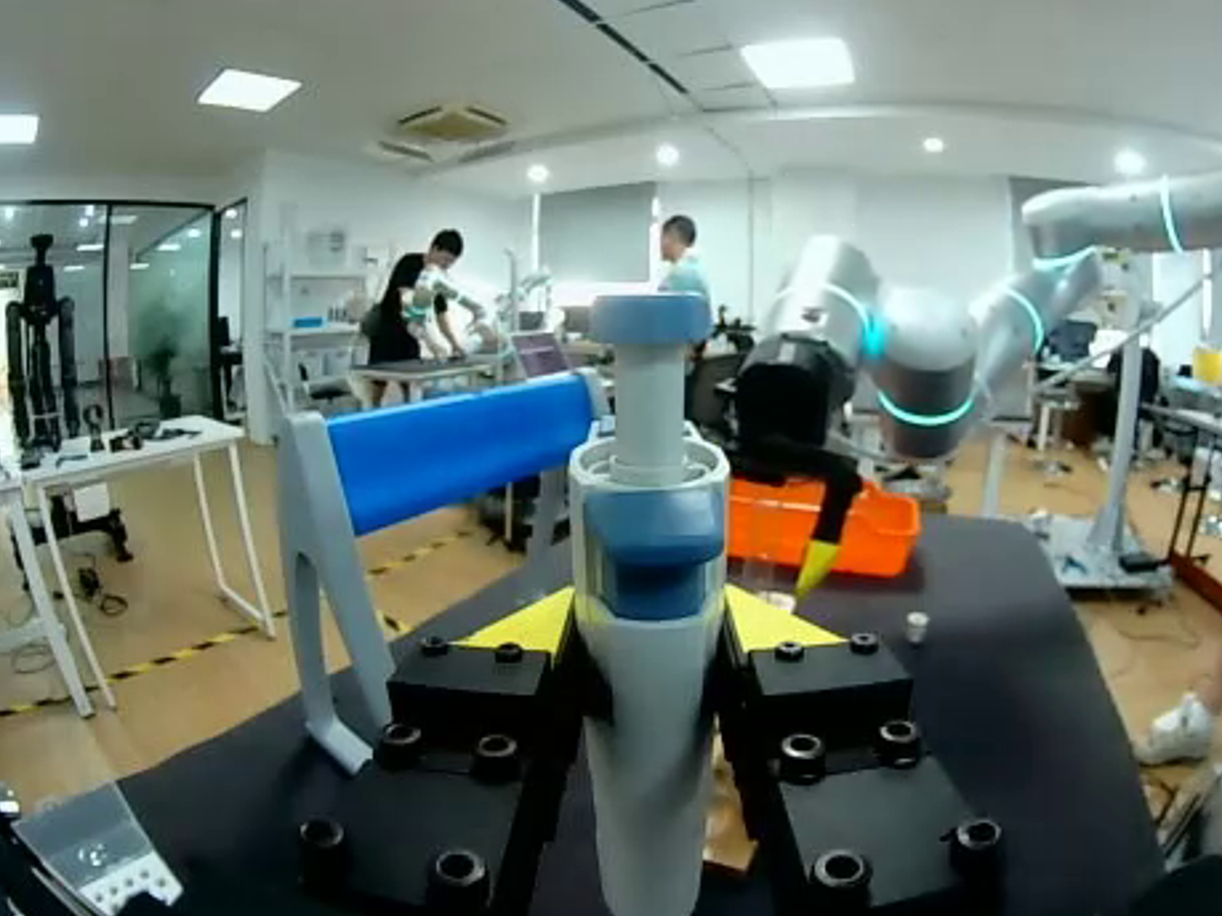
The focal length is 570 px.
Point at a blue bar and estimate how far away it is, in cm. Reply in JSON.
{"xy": [413, 459], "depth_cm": 32.4}
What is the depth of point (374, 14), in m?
2.173
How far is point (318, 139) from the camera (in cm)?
387.1
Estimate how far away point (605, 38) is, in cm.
274.9
